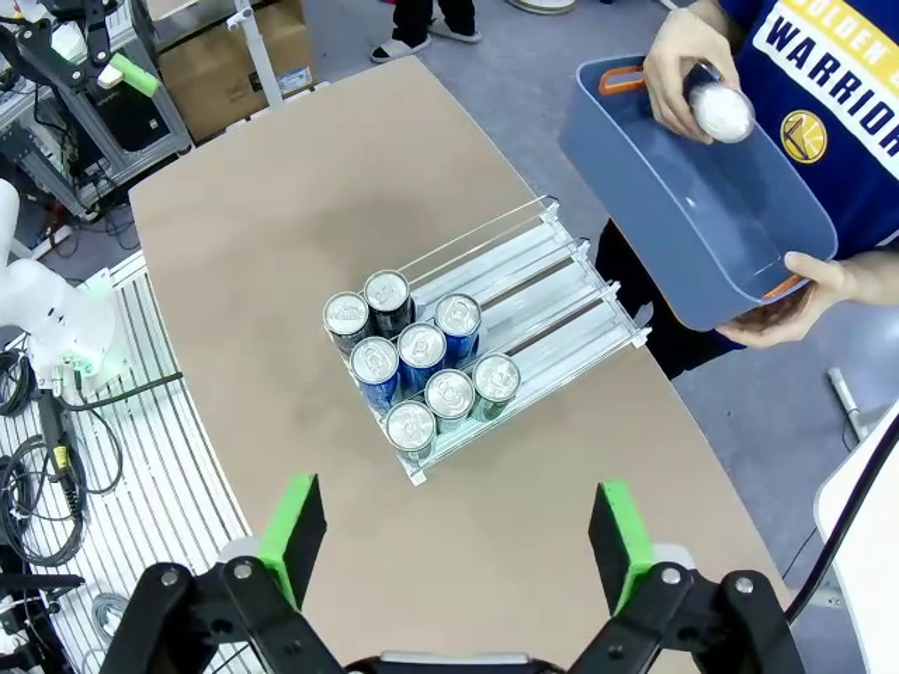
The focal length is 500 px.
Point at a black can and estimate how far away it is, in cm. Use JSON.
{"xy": [385, 291], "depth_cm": 56.8}
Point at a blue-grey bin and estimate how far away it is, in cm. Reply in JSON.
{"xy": [710, 216], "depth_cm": 50.0}
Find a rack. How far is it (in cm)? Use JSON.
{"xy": [551, 315], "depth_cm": 69.3}
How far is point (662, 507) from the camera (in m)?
0.619
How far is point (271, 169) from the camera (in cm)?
76.9
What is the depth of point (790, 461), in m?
1.577
